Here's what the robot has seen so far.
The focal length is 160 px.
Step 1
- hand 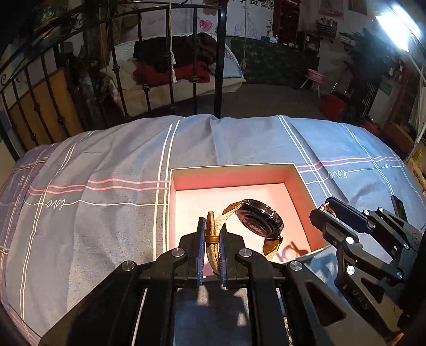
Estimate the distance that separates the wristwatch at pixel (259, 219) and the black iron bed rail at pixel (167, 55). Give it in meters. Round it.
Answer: 0.70
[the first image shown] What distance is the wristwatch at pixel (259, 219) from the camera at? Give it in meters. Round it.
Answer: 0.12
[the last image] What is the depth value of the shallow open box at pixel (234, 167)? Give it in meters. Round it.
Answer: 0.24
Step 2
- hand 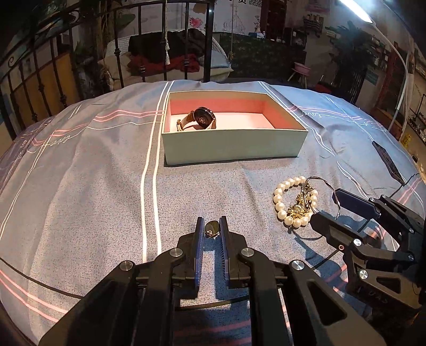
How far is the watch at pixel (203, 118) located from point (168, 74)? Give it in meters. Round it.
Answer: 1.15
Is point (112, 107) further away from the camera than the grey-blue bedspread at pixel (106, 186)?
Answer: yes
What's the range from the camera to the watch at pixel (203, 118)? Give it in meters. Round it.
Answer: 0.25
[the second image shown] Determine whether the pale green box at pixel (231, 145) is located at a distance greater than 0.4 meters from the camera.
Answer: no
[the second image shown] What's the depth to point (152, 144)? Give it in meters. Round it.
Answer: 0.23
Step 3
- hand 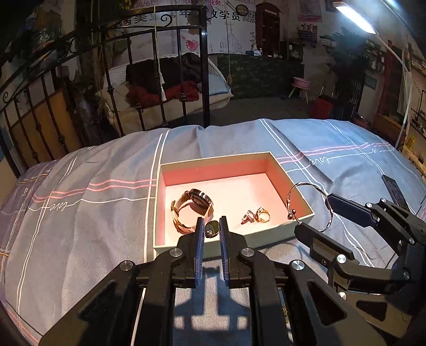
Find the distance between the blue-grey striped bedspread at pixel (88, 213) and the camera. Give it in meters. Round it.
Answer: 0.22
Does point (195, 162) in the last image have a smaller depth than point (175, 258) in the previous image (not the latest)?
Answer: no
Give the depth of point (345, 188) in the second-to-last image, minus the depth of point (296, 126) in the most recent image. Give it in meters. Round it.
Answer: -0.28
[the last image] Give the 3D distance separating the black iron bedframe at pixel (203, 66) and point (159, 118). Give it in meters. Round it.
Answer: 0.61
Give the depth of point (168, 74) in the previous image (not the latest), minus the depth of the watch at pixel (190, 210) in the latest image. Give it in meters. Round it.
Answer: 0.82
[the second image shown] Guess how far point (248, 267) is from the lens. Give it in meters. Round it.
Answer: 0.07
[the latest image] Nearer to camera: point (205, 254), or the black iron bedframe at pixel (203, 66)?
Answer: point (205, 254)
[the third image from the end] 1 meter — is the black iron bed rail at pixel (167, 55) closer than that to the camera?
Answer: yes
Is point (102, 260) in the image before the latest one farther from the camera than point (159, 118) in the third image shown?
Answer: no
